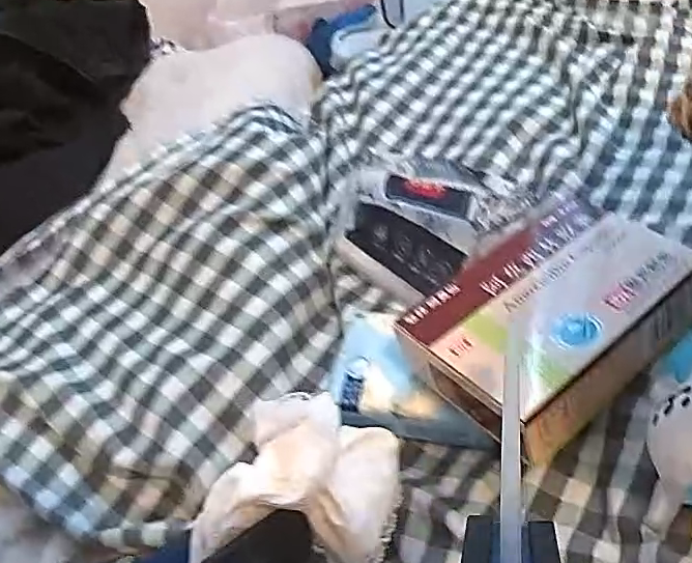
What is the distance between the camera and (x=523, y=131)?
0.389 metres

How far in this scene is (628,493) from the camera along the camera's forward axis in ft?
0.628

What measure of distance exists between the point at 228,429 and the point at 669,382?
186mm

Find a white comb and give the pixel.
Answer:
[512, 465]

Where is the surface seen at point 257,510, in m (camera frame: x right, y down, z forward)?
(-0.028, 0.066, 0.180)

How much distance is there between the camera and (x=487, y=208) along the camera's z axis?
0.916 feet

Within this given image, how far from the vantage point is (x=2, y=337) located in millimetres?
315

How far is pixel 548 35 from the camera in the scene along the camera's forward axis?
0.451 metres

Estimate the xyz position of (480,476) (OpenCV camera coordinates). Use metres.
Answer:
(0.050, 0.074, 0.232)

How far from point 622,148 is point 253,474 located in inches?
11.34

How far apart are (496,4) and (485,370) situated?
397 mm

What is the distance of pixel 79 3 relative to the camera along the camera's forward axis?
1.752ft

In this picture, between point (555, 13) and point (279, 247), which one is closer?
point (279, 247)

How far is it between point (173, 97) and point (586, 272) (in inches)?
16.82

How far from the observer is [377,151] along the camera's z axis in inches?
16.73

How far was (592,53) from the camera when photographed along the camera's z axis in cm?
42.8

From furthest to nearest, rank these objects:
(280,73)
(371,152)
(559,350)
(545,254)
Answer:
(280,73) → (371,152) → (545,254) → (559,350)

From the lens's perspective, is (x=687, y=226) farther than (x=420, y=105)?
No
